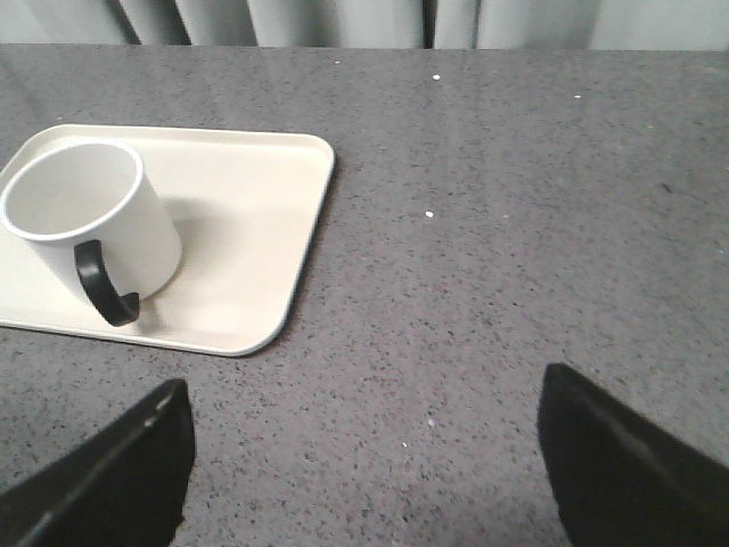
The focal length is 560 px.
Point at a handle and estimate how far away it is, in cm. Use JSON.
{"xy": [120, 310], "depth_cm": 35.5}
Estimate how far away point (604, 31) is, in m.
0.58
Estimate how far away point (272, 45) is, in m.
0.63
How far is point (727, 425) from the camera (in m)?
0.31
